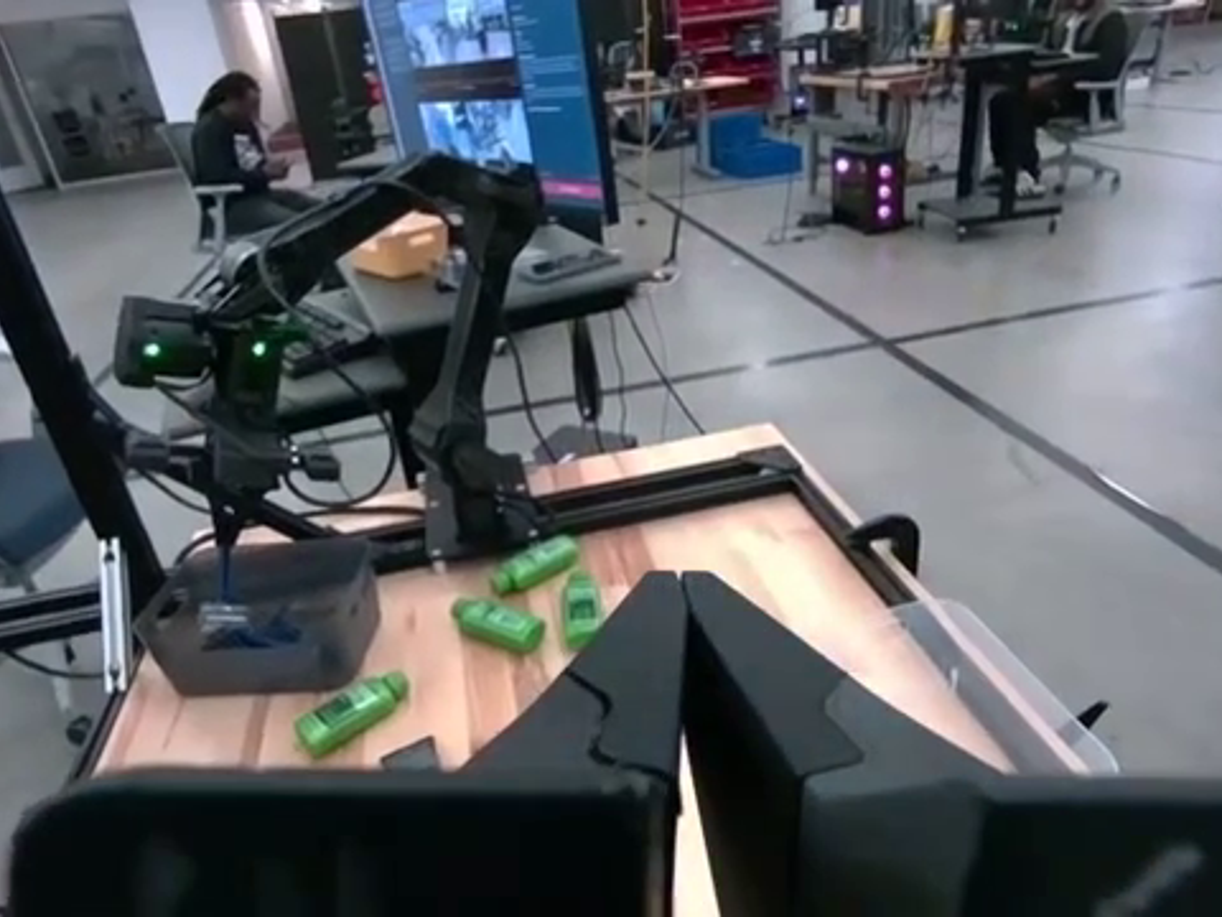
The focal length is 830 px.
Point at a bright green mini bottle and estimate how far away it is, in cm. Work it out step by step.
Position in the image: (372, 699)
Edge pixels: (300, 744), (406, 679)
Span in pixels = √((406 - 300)² + (744 - 679)²) = 124 px
Real span ≈ 10.1 cm
Distance = focal length × real span / span in pixels = 830 × 10.1 / 124 = 67.6 cm
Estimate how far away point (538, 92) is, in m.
1.16
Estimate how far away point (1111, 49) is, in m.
5.14
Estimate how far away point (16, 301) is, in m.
0.71
